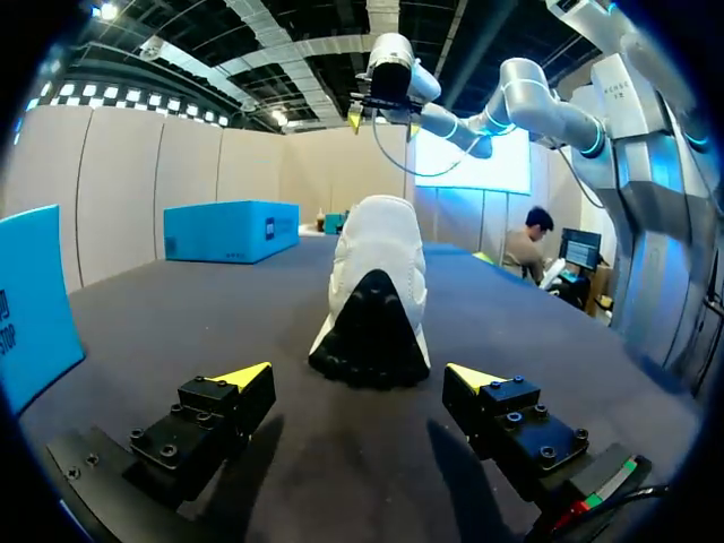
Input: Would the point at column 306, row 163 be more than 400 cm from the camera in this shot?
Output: no
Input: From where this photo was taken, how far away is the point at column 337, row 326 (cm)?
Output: 15.4 cm
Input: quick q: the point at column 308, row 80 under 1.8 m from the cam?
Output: no
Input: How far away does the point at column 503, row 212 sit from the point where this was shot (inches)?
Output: 75.2 in
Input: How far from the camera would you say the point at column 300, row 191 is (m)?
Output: 2.586 m
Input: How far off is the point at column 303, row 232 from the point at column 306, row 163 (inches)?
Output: 44.3 in
